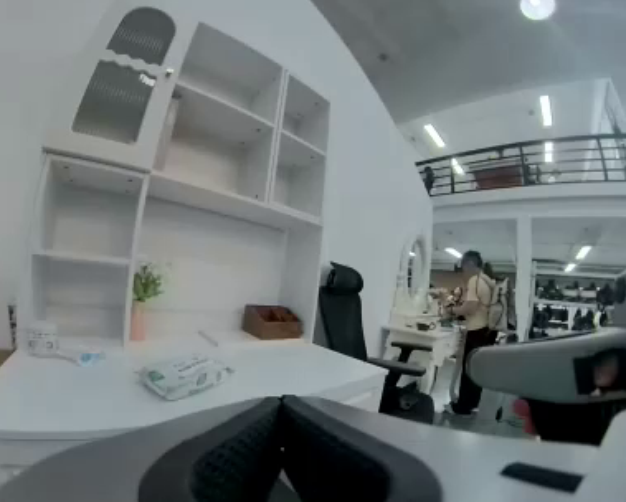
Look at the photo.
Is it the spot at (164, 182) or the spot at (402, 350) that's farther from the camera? The spot at (402, 350).
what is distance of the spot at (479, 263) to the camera ~1.98 m.
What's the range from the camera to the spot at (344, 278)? ~1.37 m.
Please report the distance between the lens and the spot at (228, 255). ~1.00 m.
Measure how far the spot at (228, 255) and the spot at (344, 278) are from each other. ~0.66 m.
